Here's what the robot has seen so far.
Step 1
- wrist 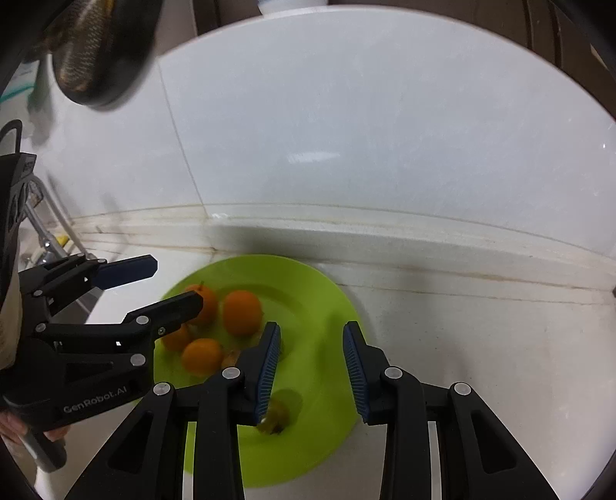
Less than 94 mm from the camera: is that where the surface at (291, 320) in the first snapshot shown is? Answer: No.
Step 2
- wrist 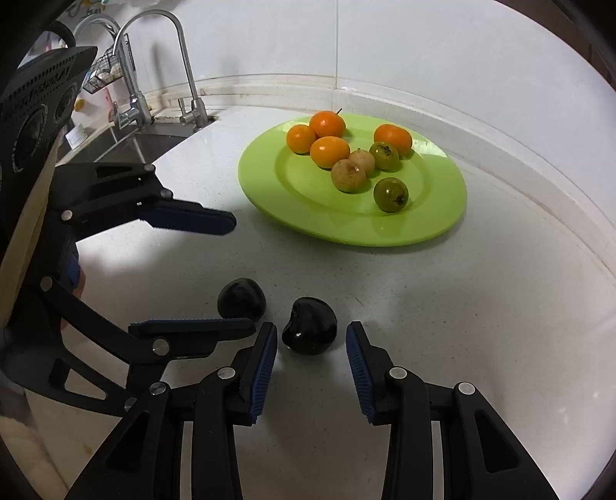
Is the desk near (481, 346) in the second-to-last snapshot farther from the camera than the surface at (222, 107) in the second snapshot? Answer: No.
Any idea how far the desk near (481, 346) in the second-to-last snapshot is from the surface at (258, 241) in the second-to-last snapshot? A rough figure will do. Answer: ~257 mm.
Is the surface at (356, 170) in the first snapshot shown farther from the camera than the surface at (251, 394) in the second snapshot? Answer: Yes.
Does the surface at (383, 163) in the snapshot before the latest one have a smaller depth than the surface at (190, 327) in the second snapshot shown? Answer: No.
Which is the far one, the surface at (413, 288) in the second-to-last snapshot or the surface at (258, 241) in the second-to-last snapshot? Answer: The surface at (258, 241) in the second-to-last snapshot.
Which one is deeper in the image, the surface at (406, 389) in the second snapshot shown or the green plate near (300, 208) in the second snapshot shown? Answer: The green plate near (300, 208) in the second snapshot shown.
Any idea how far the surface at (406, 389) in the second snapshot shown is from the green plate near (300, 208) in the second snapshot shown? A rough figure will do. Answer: ~140 mm.
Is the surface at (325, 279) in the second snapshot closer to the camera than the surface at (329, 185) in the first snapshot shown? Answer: Yes.
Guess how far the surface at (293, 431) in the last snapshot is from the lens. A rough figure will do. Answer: ~102 mm.
